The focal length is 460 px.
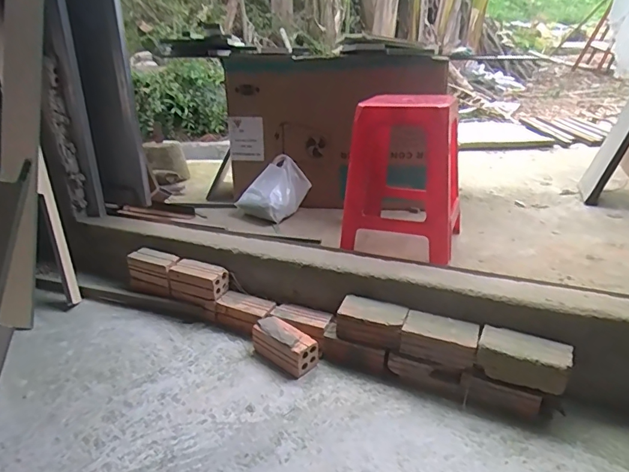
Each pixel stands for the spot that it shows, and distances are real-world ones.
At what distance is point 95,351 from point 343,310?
0.708 m

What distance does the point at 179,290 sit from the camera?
4.768 ft

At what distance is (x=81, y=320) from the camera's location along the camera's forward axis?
1413 millimetres

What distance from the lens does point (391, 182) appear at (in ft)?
5.910

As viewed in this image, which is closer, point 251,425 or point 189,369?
point 251,425

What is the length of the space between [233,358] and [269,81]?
1012 mm

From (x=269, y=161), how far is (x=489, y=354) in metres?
1.138

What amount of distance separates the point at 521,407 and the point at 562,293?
277 mm

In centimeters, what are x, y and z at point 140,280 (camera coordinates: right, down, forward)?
(-57.1, 14.4, 149.0)

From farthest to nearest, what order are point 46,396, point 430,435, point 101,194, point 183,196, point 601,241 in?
point 183,196 > point 101,194 > point 601,241 > point 46,396 > point 430,435

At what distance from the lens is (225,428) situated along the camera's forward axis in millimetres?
1024

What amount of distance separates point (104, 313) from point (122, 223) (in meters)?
0.431

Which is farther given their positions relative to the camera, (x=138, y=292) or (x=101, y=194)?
(x=101, y=194)

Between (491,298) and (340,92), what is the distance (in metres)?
0.962

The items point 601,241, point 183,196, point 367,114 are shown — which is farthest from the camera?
point 183,196

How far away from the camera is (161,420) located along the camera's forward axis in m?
1.051

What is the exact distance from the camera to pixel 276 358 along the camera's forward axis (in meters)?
1.175

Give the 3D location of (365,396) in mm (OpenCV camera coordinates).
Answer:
(122, 386, 1117)

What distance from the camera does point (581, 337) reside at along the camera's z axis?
1.042m

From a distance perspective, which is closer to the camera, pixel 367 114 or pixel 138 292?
pixel 367 114

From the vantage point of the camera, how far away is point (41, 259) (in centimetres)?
162.3

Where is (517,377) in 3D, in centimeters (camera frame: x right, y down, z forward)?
(44.8, 31.3, 103.5)

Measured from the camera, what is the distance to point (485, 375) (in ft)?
3.508
